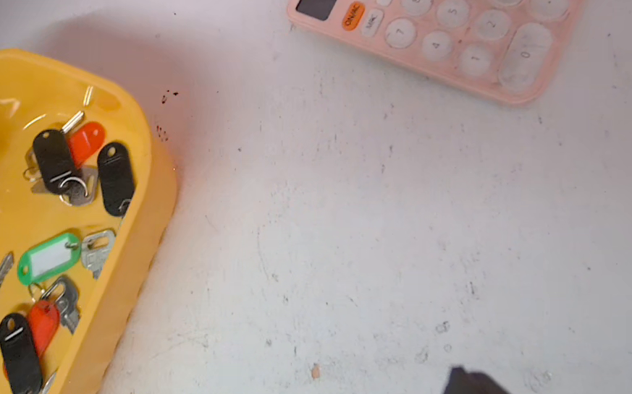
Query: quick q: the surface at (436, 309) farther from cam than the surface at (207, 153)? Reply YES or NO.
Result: NO
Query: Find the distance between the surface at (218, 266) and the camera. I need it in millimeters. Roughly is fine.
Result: 282 mm
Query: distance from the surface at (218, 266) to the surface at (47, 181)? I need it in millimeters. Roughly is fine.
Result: 134 mm
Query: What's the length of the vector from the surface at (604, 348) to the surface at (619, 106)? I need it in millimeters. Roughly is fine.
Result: 102 mm
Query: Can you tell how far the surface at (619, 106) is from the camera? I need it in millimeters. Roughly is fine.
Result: 259 mm
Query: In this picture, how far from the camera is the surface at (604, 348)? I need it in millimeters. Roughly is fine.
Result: 242 mm
